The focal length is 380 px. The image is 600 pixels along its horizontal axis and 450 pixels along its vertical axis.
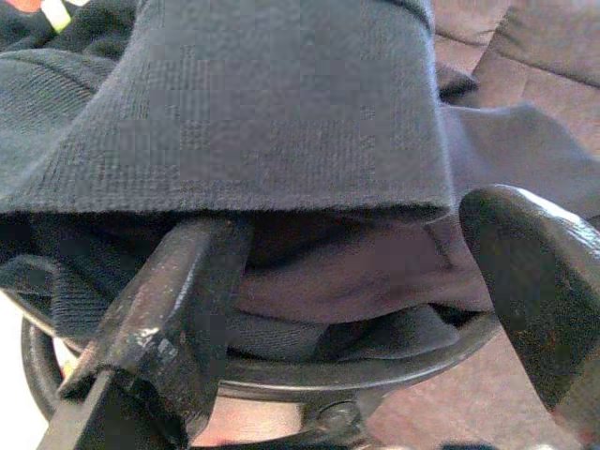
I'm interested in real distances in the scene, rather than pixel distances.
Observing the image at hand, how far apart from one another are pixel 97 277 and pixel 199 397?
4.0 centimetres

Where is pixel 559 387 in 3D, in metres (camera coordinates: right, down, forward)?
(0.046, 0.030, 0.068)

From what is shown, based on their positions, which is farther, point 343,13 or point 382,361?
point 382,361

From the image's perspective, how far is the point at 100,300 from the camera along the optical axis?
86 mm

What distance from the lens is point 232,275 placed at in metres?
0.077

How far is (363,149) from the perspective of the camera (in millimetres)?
86

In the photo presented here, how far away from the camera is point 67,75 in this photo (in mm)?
112

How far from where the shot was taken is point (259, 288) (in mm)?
113

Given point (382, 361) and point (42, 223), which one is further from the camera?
point (382, 361)

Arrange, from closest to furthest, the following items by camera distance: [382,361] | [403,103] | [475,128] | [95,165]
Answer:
[95,165] < [403,103] < [382,361] < [475,128]

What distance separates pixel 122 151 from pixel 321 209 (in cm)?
4.2

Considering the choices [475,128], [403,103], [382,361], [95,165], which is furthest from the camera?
[475,128]

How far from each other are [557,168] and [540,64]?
2.654 feet

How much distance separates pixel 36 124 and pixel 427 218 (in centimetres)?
10.6

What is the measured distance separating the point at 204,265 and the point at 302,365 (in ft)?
0.218

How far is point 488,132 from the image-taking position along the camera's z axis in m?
0.165

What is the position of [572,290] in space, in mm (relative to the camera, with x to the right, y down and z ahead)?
(45, 11, 63)

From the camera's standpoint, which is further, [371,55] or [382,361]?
[382,361]

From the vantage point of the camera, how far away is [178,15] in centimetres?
8.4

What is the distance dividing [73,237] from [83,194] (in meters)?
0.021

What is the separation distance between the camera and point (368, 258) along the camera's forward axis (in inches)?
4.77

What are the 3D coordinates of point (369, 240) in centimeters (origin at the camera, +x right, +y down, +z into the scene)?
(2.2, 0.6, 12.0)

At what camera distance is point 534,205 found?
77 mm
